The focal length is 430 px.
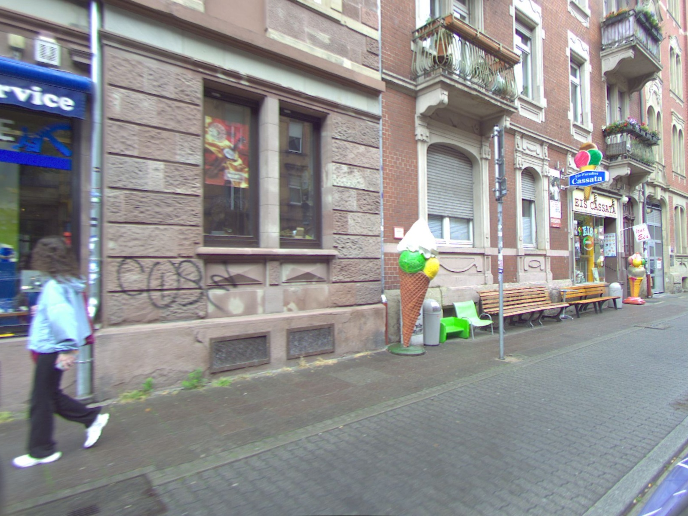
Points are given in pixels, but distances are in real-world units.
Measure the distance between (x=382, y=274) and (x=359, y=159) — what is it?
1.81 meters

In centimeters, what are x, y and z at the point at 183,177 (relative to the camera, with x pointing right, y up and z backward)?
(-185, 90, -494)

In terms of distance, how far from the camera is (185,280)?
494 centimetres

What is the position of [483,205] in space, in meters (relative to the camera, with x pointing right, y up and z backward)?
(3.00, 1.07, -9.09)

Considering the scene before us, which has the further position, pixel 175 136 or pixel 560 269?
pixel 560 269

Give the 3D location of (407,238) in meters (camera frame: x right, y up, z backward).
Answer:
(0.99, 0.28, -6.56)

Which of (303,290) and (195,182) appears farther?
(303,290)

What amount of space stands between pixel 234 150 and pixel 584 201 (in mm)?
10808

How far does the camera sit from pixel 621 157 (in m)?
14.5

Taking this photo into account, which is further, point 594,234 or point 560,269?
point 594,234

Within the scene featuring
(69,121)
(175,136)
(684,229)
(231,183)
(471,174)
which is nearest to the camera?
(69,121)

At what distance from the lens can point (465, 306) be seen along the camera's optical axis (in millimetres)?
8371

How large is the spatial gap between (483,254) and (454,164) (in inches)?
76.3

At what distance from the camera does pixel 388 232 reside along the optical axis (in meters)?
7.27

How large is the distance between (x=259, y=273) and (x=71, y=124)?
258 cm

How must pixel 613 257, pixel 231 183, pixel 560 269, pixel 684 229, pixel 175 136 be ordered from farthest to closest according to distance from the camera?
pixel 684 229, pixel 613 257, pixel 560 269, pixel 231 183, pixel 175 136

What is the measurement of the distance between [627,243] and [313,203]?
13681 millimetres

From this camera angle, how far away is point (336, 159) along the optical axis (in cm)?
637

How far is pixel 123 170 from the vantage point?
454cm

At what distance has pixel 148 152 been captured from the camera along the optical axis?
4713mm

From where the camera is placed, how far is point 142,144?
15.4 feet

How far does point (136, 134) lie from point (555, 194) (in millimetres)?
10306

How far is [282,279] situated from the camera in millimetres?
5844
